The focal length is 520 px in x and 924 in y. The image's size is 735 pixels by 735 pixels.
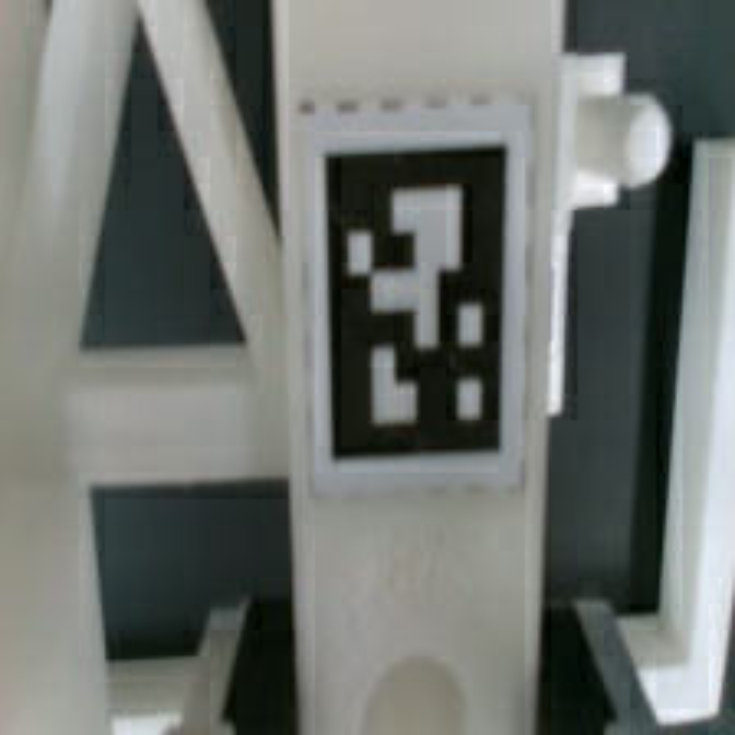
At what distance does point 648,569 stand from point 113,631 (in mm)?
299

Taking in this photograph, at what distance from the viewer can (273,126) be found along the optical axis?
0.253 m

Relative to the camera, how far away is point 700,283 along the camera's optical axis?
0.860 ft

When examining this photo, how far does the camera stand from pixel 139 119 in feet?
0.809

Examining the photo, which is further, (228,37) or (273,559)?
(273,559)

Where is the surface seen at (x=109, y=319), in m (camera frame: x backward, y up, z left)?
(-0.260, 0.012, 0.131)

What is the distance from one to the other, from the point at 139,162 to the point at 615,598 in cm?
28.9

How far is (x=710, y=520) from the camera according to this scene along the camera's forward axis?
0.869ft

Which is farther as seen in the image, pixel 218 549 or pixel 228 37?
pixel 218 549

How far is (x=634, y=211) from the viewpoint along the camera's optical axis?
269mm

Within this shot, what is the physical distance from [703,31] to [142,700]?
1.115 feet

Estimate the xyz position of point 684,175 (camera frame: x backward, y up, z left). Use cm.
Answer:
(-26.8, 5.4, -16.0)

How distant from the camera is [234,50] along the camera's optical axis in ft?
0.808

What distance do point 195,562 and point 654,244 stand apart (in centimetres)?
26.0

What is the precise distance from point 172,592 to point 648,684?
0.840ft

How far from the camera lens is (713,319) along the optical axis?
0.253m

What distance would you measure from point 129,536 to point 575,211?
0.826 feet

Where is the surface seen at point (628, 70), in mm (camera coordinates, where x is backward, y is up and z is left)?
(-258, 81, -127)

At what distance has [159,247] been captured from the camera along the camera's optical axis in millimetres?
256

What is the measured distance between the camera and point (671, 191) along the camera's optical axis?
0.268 m
